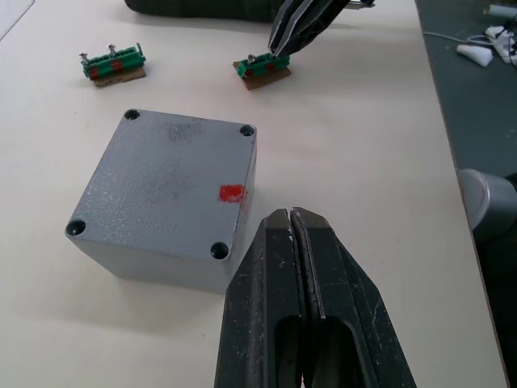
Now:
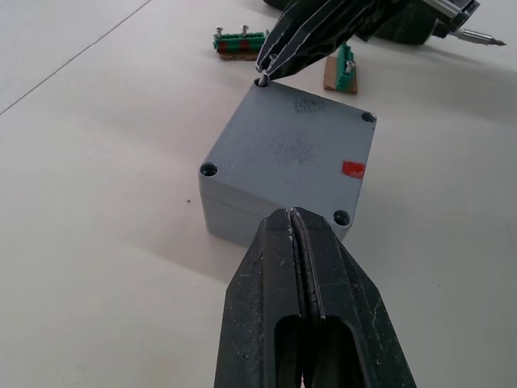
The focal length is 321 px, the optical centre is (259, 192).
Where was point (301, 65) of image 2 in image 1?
moved
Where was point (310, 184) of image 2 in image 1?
[189, 220]
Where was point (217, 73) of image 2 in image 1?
[93, 105]
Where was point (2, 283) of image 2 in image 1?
out of view
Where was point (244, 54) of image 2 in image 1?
[120, 75]
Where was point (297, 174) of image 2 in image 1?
[174, 212]
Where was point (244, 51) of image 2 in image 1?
[119, 72]
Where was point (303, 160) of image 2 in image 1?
[178, 194]
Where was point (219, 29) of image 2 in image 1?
[83, 55]
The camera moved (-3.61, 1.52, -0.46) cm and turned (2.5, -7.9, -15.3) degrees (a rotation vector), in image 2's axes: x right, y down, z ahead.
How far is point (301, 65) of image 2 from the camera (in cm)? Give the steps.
Same point in image 1: it moved, so can't triangulate
Depth by eye ≈ 17.4 cm
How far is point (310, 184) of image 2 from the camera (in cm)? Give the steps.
Same point in image 1: (189, 220)
Lens distortion: small
Corrected for the turn = (189, 220) rotated by (-2.5, 7.9, 15.3) degrees = (227, 220)
Disparity in x = 227 - 310 = -83 px
Pixels from centre = 227 - 259 = -32 px
Depth = (focal length * move right - pixels from centre * move ahead) / disparity = (321 * (-3.61) - (-32) * (-0.46)) / (-83) = (-1158.81 - 14.72) / (-83) = -1173.53 / (-83) = 14.1 cm
